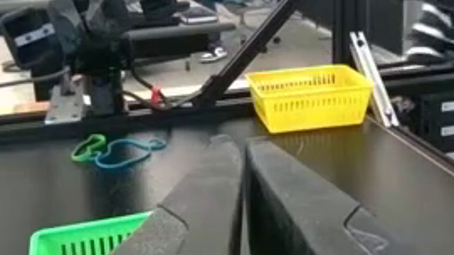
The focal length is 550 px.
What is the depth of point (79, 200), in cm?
57.4
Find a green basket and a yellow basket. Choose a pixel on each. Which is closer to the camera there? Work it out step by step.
Green basket: at (66, 250), depth ~ 40.4 cm
Yellow basket: at (313, 96), depth ~ 70.5 cm
Compare the depths: 40.4 < 70.5
Answer: green basket
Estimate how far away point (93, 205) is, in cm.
56.0
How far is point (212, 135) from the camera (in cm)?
72.0
